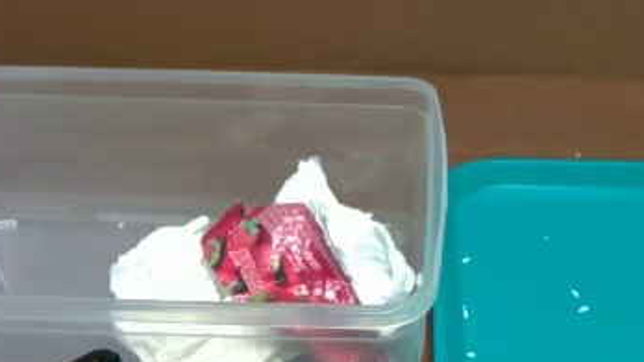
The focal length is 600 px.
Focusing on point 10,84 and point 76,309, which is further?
point 10,84

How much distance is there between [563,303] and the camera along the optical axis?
317 millimetres

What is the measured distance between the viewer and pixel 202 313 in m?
0.20

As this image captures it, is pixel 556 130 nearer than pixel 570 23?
Yes

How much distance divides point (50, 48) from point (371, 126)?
1.498 ft

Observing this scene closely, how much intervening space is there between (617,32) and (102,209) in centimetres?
48.2

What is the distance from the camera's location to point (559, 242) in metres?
0.36

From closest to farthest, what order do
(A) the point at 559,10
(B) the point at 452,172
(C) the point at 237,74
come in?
(C) the point at 237,74 < (B) the point at 452,172 < (A) the point at 559,10

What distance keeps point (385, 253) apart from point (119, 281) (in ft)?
0.43

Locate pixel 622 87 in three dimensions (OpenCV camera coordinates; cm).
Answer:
(29.4, -9.2, 55.0)

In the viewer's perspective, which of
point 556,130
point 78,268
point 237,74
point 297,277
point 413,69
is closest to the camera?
point 297,277

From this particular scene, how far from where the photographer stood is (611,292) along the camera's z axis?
320mm

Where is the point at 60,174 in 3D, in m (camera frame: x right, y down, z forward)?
(-0.162, -0.004, 0.409)

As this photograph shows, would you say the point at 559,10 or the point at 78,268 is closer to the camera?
the point at 78,268

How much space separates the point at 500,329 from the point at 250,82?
7.62 inches

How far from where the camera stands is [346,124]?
35.2cm

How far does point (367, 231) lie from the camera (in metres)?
0.33

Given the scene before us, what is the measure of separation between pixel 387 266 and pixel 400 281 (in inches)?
0.52

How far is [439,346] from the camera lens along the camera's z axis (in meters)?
0.29

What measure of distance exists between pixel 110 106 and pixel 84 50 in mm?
333

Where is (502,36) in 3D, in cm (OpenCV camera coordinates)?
(18.0, -14.5, 57.7)

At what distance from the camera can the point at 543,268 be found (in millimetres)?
341

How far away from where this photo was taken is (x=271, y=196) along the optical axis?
1.291 ft
